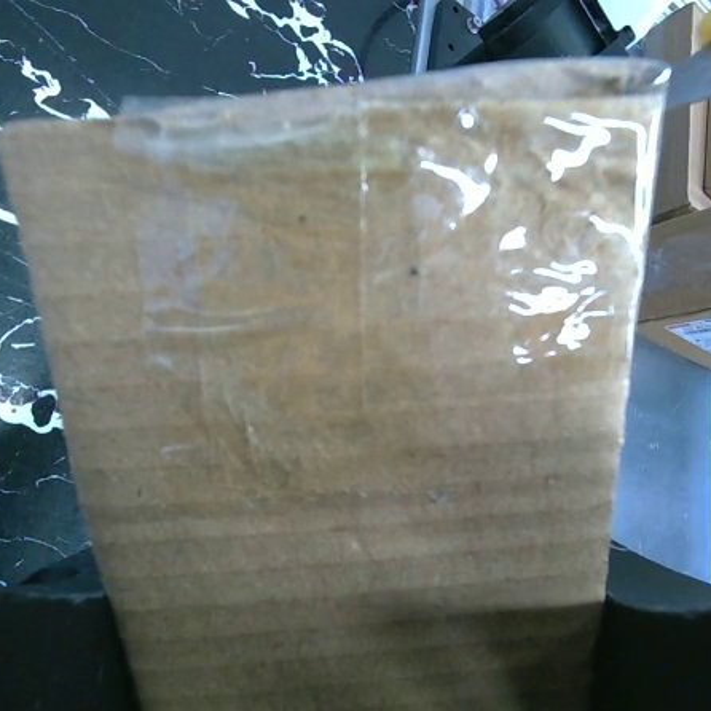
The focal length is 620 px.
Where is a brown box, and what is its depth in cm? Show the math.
Position in the image: (338, 311)
Endpoints: (64, 413), (623, 411)
Span in pixels = sqrt((623 - 64)^2 + (413 - 411)^2) = 559 px
True span ≈ 5.1 cm
Distance = focal length * true span / span in pixels = 620 * 5.1 / 559 = 5.7 cm
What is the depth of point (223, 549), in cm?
6.0
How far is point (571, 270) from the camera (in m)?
0.052
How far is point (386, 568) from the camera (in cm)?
6.1
